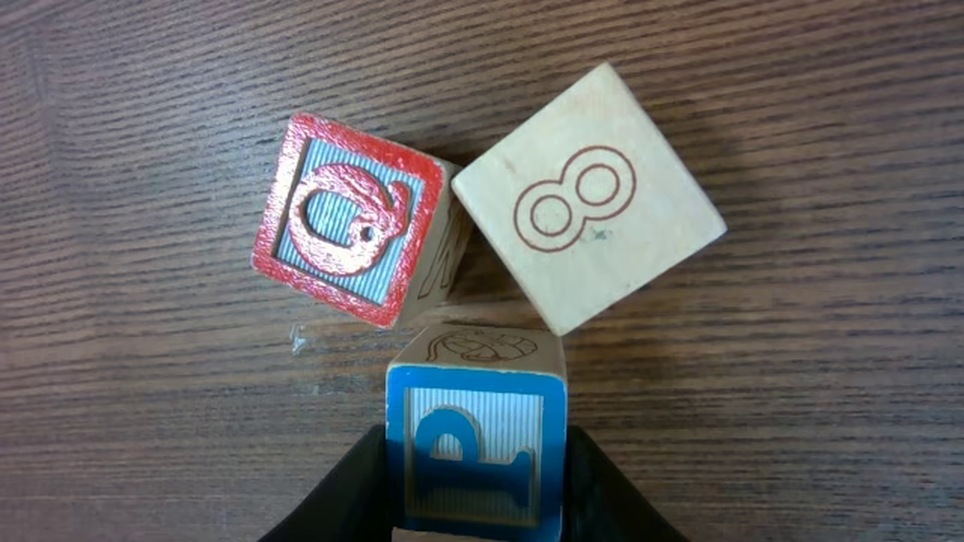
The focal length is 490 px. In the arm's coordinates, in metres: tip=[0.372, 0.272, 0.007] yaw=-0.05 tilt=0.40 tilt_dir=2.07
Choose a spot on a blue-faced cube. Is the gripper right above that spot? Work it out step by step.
Blue-faced cube: pixel (476, 405)
Spot straight below the gripper: (476, 449)
Gap right in the image ≈ 0.003 m
Gap up in the image ≈ 0.015 m
Image right, in the arm's axes = (cos(yaw), sin(yaw)) = (cos(-0.05), sin(-0.05)) = (0.999, -0.050)
Image up, in the arm's axes = (-sin(yaw), cos(yaw)) = (0.050, 0.999)
Move = gap right * image right + gap up * image up = 0.003 * (0.999, -0.050) + 0.015 * (0.050, 0.999) = (0.004, 0.015) m
Goal = tip + move = (0.372, 0.272) + (0.004, 0.015) = (0.376, 0.287) m
Distance to move = sqrt(0.004^2 + 0.015^2) = 0.016 m
Lined up (within 0.02 m)? 0.016 < 0.02, so yes
